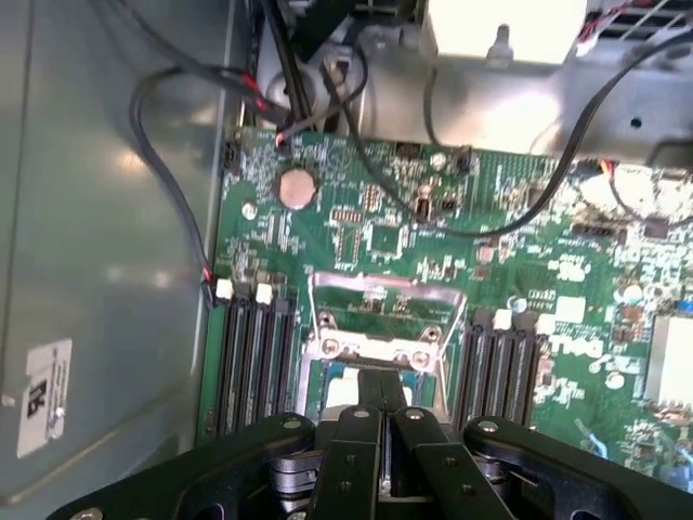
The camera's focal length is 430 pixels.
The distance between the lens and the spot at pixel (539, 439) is 3.8 inches.
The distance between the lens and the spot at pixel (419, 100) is 9.1 inches.
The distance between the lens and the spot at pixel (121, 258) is 6.0 inches.
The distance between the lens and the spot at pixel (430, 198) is 8.4 inches.
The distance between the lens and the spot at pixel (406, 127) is 9.1 inches.
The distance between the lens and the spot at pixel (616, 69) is 8.7 inches.
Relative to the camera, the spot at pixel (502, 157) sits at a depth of 8.5 inches.
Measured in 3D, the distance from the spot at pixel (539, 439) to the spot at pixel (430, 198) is 5.4 inches.
